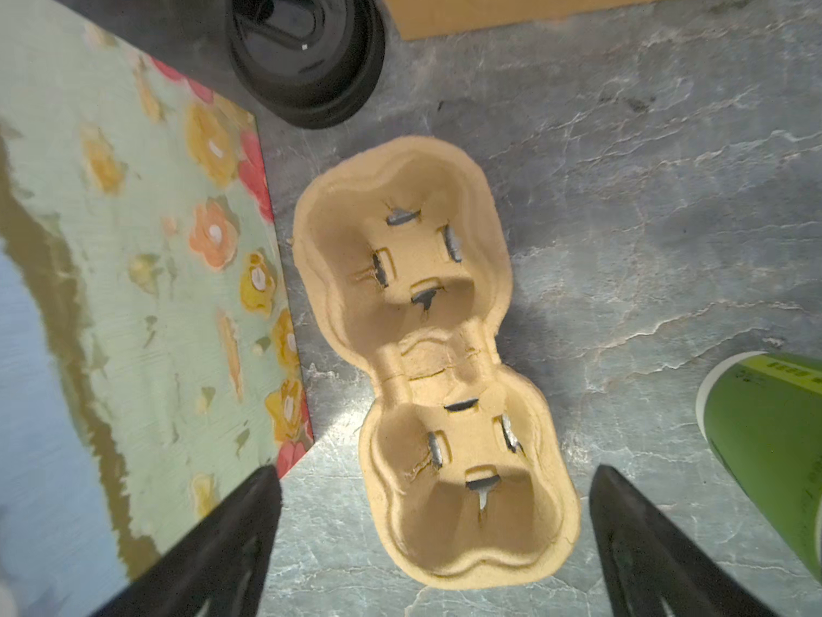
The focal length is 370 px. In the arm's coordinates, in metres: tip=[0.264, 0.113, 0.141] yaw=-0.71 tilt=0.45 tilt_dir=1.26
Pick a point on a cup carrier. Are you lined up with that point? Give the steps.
Cup carrier: at (431, 360)
Spot straight below the gripper: (463, 375)
Gap right in the picture ≈ -0.016 m
Gap up in the picture ≈ 0.007 m
Picture right, in the arm's axes = (cos(yaw), sin(yaw)) = (cos(-0.71), sin(-0.71)) = (0.758, -0.652)
Picture up, in the arm's axes = (-sin(yaw), cos(yaw)) = (0.652, 0.758)
Move = gap right * picture right + gap up * picture up = -0.016 * (0.758, -0.652) + 0.007 * (0.652, 0.758) = (-0.008, 0.016) m
Target = tip + move = (0.264, 0.113) + (-0.008, 0.016) = (0.256, 0.129) m
Distance to move = sqrt((-0.008)^2 + 0.016^2) = 0.018 m
Lined up (within 0.02 m)? 0.018 < 0.02, so yes
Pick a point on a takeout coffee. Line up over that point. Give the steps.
Takeout coffee: at (786, 434)
Spot straight below the gripper: (463, 375)
Gap right in the picture ≈ 0.124 m
Gap up in the picture ≈ -0.007 m
Picture right, in the arm's axes = (cos(yaw), sin(yaw)) = (cos(-0.71), sin(-0.71)) = (0.758, -0.652)
Picture up, in the arm's axes = (-sin(yaw), cos(yaw)) = (0.652, 0.758)
Move = gap right * picture right + gap up * picture up = 0.124 * (0.758, -0.652) + (-0.007) * (0.652, 0.758) = (0.089, -0.086) m
Target = tip + move = (0.264, 0.113) + (0.089, -0.086) = (0.353, 0.027) m
Distance to move = sqrt(0.089^2 + (-0.086)^2) = 0.124 m
Lined up already (within 0.02 m)? 0.124 >= 0.02, so no
